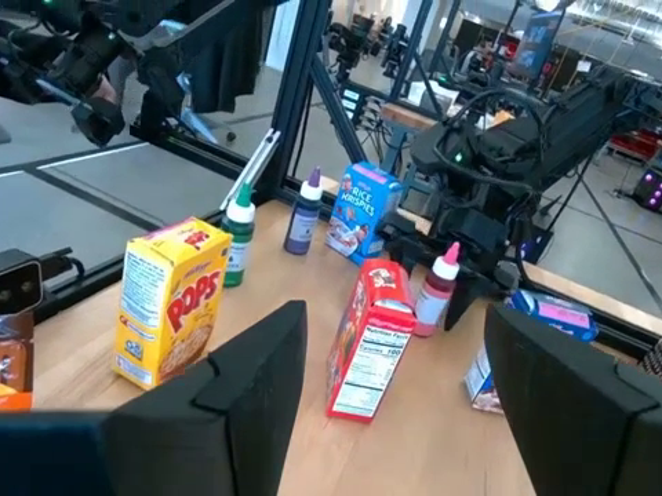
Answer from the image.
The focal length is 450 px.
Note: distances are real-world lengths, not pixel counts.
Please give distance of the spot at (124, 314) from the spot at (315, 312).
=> Somewhere around 8.7 inches.
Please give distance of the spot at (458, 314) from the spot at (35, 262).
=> 17.0 inches or so.
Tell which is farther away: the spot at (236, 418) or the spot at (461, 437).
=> It's the spot at (461, 437).
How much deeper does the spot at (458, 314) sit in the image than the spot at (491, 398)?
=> About 4.0 inches.
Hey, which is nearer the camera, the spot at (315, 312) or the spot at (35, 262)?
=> The spot at (35, 262), it seems.
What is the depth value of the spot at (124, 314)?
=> About 13.3 inches.
